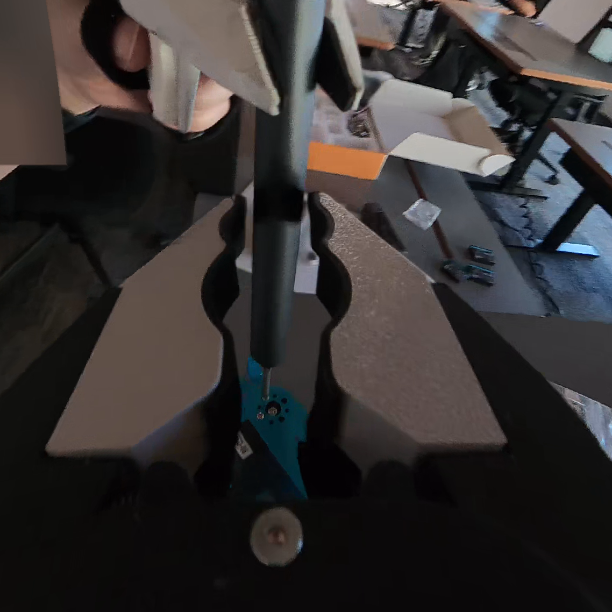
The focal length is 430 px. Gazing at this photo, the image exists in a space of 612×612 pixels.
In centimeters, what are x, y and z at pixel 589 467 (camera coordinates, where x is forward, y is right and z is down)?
(6.8, 4.0, 2.2)

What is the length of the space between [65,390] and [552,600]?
0.071m

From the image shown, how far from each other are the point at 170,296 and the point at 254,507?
0.048m

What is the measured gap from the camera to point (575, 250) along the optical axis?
235.2 centimetres

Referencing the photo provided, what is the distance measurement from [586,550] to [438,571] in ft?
0.067

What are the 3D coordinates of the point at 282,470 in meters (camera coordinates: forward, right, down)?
(0.218, -0.012, 0.074)

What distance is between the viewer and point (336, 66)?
10.2cm

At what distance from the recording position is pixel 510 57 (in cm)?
207.2

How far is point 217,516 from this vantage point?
5.6 centimetres

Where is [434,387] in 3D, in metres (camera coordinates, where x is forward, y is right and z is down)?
(0.076, 0.021, 0.013)

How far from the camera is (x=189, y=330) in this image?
84 millimetres

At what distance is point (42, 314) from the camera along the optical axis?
1.454 meters

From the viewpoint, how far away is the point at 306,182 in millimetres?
1075

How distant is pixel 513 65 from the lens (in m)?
2.043

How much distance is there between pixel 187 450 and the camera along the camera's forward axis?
0.239 feet
